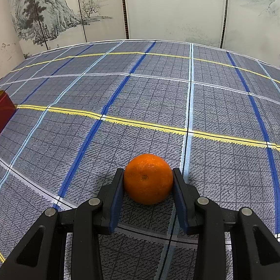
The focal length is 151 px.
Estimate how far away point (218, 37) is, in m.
0.56
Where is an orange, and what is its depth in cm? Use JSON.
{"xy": [148, 178], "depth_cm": 9.8}
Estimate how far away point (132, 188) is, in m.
0.10
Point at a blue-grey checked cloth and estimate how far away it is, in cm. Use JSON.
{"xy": [172, 95], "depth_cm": 20.1}
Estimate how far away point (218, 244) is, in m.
0.04
